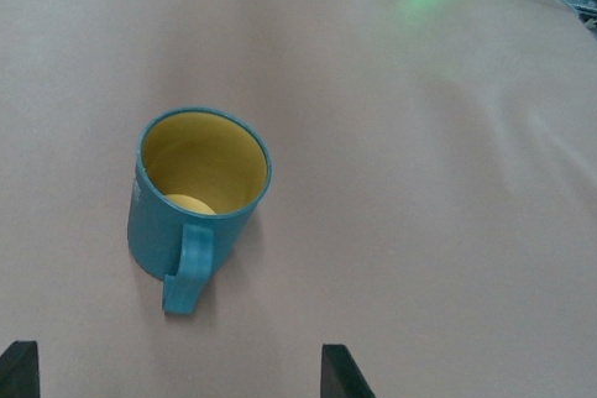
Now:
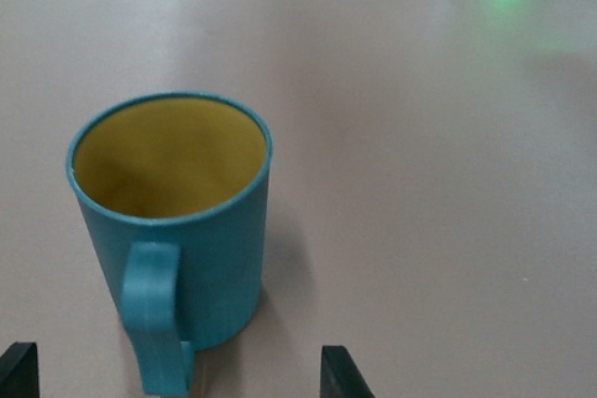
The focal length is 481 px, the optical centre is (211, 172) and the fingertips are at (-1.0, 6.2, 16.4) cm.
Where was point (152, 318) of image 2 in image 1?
[197, 272]
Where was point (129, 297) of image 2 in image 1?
[186, 259]
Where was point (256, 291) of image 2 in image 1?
[230, 248]
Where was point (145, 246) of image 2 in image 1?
[193, 227]
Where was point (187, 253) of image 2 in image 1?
[214, 232]
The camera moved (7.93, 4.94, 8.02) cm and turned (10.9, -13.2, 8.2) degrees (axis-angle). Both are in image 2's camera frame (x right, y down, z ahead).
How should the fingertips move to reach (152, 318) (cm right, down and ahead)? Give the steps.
Match in image 1: (197, 272)
Lens distortion: small
Without the rotation = (197, 272) rotated by (-10.9, 13.2, -8.2) degrees = (335, 369)
Disparity in x = 335 - 152 = 183 px
Pixels from centre = 335 - 211 = 124 px
Depth = (focal length * move right - pixels from centre * move ahead) / disparity = (481 * 7.93 - 124 * 8.02) / 183 = (3814.33 - 994.48) / 183 = 2819.85 / 183 = 15.4 cm
Right of the camera = (x - centre x) * depth / focal length = (152 - 211) * 15.4 / 481 = -1.9 cm
Down from the camera = (y - centre y) * depth / focal length = (318 - 172) * 15.4 / 481 = 4.7 cm
From the fingertips = (right, down, depth) - fingertips = (-1.9, 4.7, 15.4) - (-1.0, 6.2, 16.4) = (-0.9, -1.5, -1.0) cm
If I closed now, would that point be between the fingertips? maybe
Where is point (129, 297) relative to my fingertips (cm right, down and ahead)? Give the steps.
Match in image 1: (186, 259)
Lens distortion: small
Without the rotation = (186, 259) rotated by (-10.9, 13.2, -8.2) degrees = (320, 355)
Disparity in x = 320 - 129 = 191 px
Pixels from centre = 320 - 211 = 109 px
Depth = (focal length * move right - pixels from centre * move ahead) / disparity = (481 * 7.93 - 109 * 8.02) / 191 = (3814.33 - 874.18) / 191 = 2940.15 / 191 = 15.4 cm
Right of the camera = (x - centre x) * depth / focal length = (129 - 211) * 15.4 / 481 = -2.6 cm
Down from the camera = (y - centre y) * depth / focal length = (297 - 172) * 15.4 / 481 = 4.0 cm
From the fingertips = (right, down, depth) - fingertips = (-2.6, 4.0, 15.4) - (-1.0, 6.2, 16.4) = (-1.6, -2.2, -1.0) cm
If I closed now, would that point be between the fingertips? no
